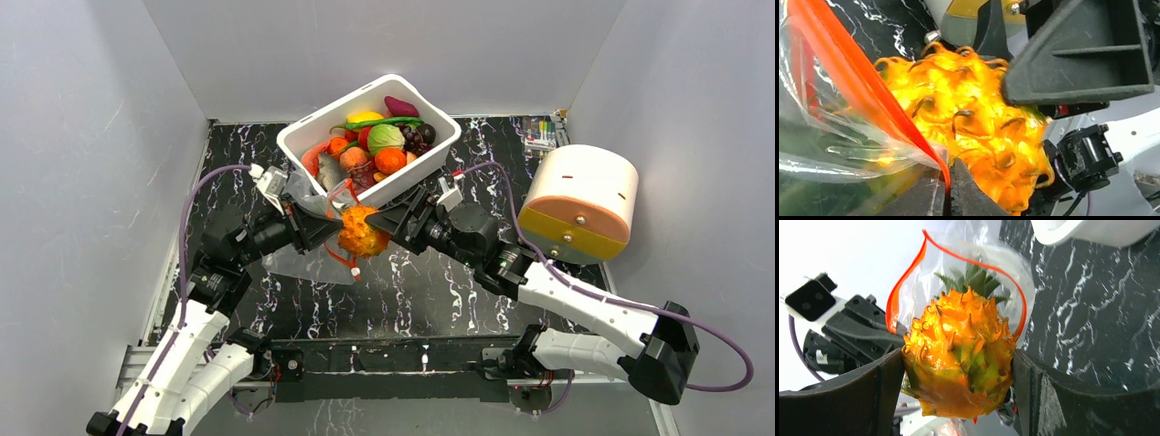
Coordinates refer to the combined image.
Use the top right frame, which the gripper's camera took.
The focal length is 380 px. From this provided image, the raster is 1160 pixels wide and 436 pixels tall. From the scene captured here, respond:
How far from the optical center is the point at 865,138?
0.428ft

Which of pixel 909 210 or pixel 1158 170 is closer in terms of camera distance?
pixel 909 210

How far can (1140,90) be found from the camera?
0.623 ft

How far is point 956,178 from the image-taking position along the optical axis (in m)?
0.113

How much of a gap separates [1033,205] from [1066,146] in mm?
114

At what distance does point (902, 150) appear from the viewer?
0.424 ft

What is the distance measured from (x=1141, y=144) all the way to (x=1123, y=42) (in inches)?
14.58

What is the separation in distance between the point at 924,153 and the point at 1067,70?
9.2 centimetres

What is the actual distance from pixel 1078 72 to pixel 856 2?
1.679 ft

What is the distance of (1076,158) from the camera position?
1.808ft

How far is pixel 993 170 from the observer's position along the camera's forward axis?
0.513ft

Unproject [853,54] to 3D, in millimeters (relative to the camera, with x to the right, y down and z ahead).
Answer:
(-40, -18, 129)

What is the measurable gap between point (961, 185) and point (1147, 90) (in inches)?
4.93

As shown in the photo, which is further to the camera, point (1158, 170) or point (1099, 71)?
point (1158, 170)

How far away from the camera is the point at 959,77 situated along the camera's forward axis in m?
0.164

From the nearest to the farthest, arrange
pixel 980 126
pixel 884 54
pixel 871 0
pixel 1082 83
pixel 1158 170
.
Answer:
pixel 980 126 → pixel 1082 83 → pixel 884 54 → pixel 871 0 → pixel 1158 170

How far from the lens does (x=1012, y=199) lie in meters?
0.163

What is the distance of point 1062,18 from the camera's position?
7.44 inches

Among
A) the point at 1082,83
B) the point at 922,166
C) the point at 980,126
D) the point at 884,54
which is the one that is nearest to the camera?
the point at 922,166

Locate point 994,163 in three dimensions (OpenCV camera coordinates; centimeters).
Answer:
(1.0, 2.3, 15.6)

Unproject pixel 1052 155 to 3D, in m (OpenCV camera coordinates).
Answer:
(0.144, 0.084, 0.669)

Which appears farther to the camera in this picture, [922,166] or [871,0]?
[871,0]

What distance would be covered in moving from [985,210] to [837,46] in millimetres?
78
